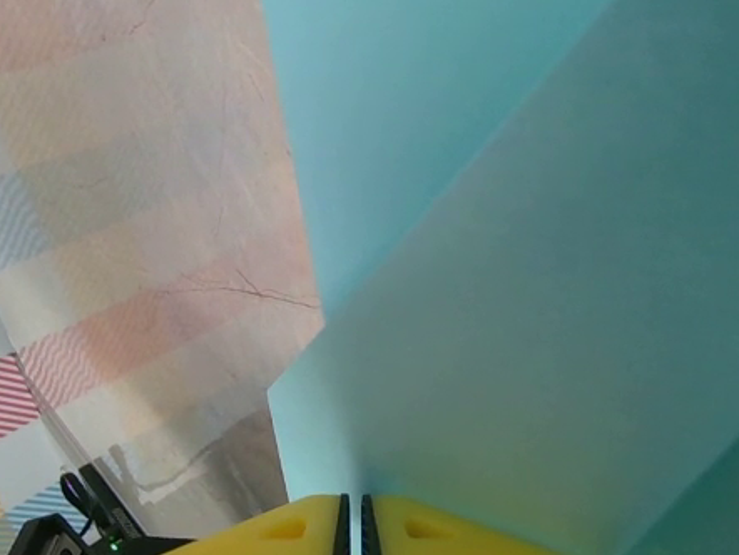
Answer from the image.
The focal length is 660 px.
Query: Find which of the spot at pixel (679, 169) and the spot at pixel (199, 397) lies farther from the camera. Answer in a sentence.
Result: Of the two, the spot at pixel (679, 169) and the spot at pixel (199, 397), the farther is the spot at pixel (199, 397).
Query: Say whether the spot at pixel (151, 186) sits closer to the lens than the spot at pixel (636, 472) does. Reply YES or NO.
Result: NO
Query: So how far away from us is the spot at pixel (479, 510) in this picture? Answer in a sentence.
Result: Along the camera's viewing axis, the spot at pixel (479, 510) is 78 millimetres out.
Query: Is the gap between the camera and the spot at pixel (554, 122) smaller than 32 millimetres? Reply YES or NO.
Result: NO
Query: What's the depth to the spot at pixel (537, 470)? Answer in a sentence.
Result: The spot at pixel (537, 470) has a depth from the camera of 71 millimetres.
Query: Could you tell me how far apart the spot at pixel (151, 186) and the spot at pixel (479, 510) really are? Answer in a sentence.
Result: The distance separating the spot at pixel (151, 186) and the spot at pixel (479, 510) is roughly 104 millimetres.
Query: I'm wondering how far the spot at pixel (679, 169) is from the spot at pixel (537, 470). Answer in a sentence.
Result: The spot at pixel (537, 470) and the spot at pixel (679, 169) are 36 millimetres apart.
